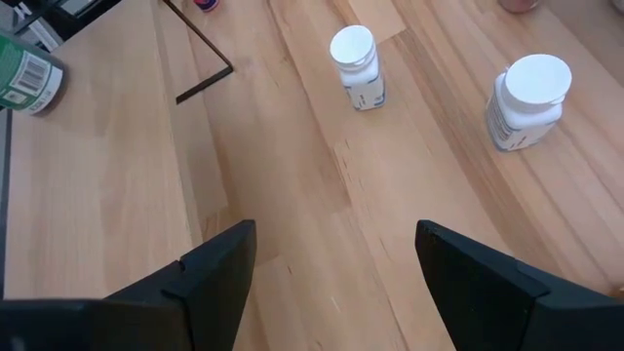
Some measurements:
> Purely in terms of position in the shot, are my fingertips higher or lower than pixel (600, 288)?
Higher.
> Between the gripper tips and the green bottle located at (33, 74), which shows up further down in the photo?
The gripper tips.
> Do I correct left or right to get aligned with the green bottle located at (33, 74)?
Left.
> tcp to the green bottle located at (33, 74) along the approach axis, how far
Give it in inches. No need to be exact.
About 8 inches.
